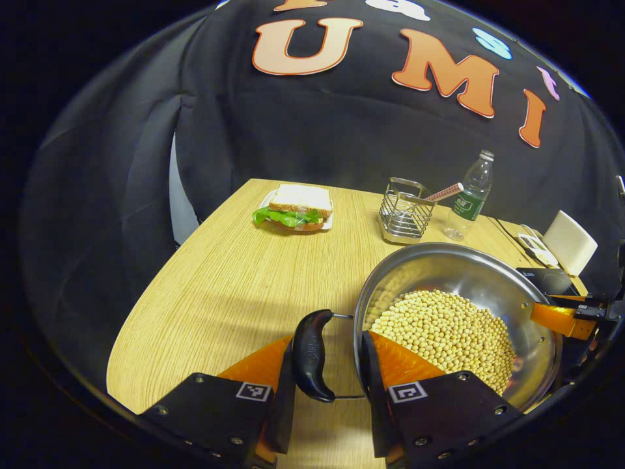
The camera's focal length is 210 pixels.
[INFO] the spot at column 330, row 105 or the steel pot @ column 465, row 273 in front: The steel pot @ column 465, row 273.
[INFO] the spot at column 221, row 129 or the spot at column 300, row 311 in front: The spot at column 300, row 311.
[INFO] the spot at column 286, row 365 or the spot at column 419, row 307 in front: The spot at column 286, row 365.
